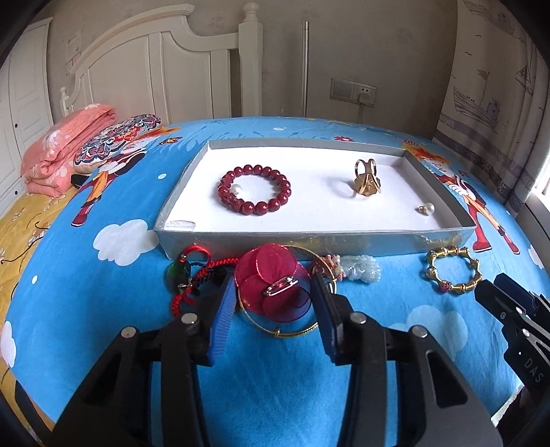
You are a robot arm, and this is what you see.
Which is closest to the camera between point column 431, row 305 and point column 378, row 108?
Point column 431, row 305.

How far back from the lens is point column 173, row 222?
13.7 cm.

What is the depth value of point column 400, row 266?
15.1 cm.

Estimate the camera's range to point column 355, row 272.
13.7 cm.

What's the 3D distance point column 400, row 266 to point column 173, row 222?
18.0 cm.

Is point column 381, row 232 more distant from the camera than 9.8 cm?
Yes.

How far does the camera sit from point column 309, row 237?
13.5 cm.

What's the length of the vector from point column 378, row 108 to point column 431, row 305?
80.0 cm.

